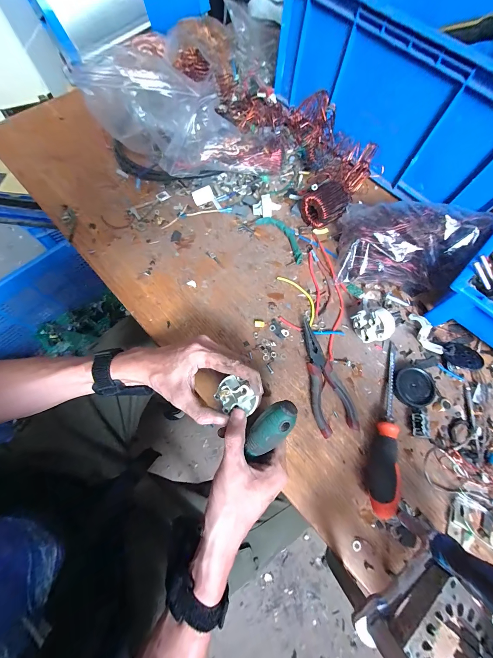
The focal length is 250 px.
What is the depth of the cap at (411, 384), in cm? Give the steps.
Opposite edges: (413, 365), (413, 408)
Actual size across the view ~ 5.9 cm
Size in the image = 408 - 365 = 43 px
Depth = focal length * actual size / size in the image = 250 * 5.9 / 43 = 34.3 cm
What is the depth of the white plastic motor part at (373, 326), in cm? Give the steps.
Opposite edges: (352, 326), (396, 326)
Actual size across the view ~ 6.2 cm
Size in the image = 396 - 352 = 44 px
Depth = focal length * actual size / size in the image = 250 * 6.2 / 44 = 35.2 cm
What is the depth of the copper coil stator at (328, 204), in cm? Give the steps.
Opposite edges: (302, 218), (347, 192)
Actual size across the view ~ 8.7 cm
Size in the image = sqrt((347 - 302)**2 + (218 - 192)**2) = 52 px
Depth = focal length * actual size / size in the image = 250 * 8.7 / 52 = 41.8 cm
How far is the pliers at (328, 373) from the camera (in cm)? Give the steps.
Opposite edges: (305, 316), (348, 426)
Actual size across the view ~ 16.2 cm
Size in the image = sqrt((348 - 305)**2 + (426 - 316)**2) = 118 px
Depth = focal length * actual size / size in the image = 250 * 16.2 / 118 = 34.3 cm
